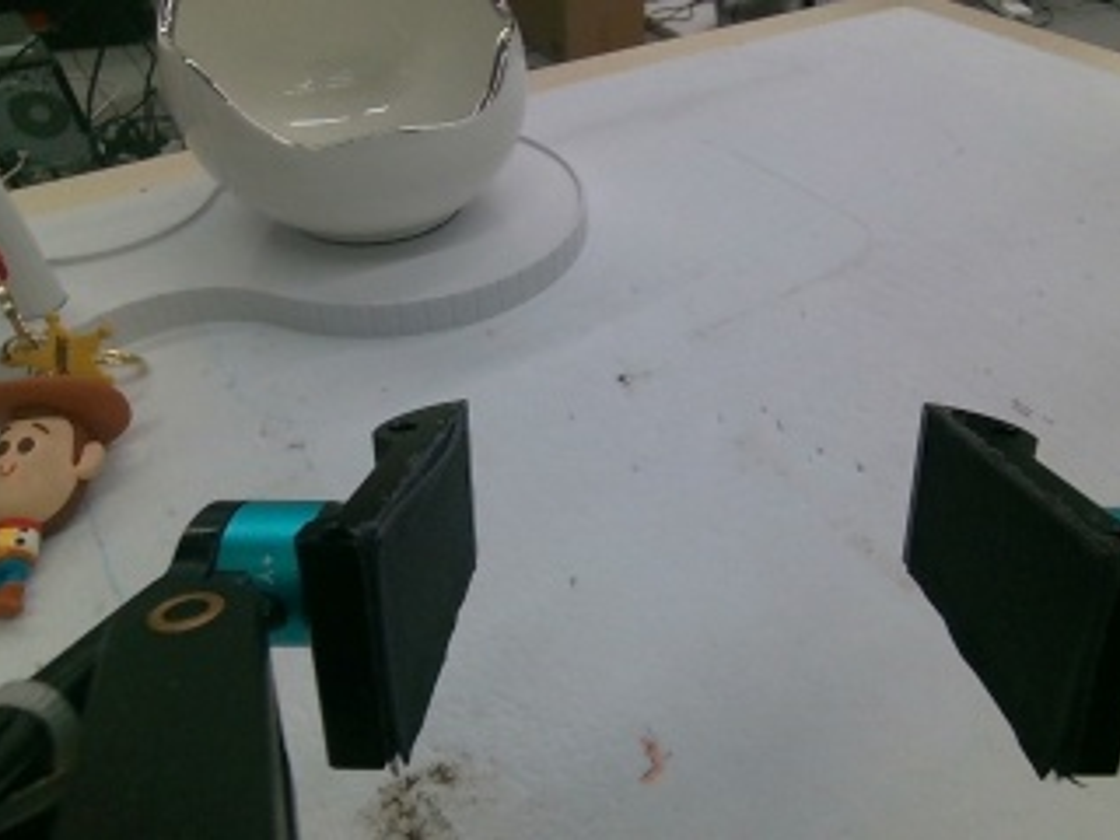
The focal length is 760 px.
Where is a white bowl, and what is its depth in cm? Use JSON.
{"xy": [348, 99], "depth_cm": 33.5}
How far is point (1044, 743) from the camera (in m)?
0.075
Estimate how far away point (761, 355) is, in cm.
29.3
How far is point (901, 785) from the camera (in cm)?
17.9
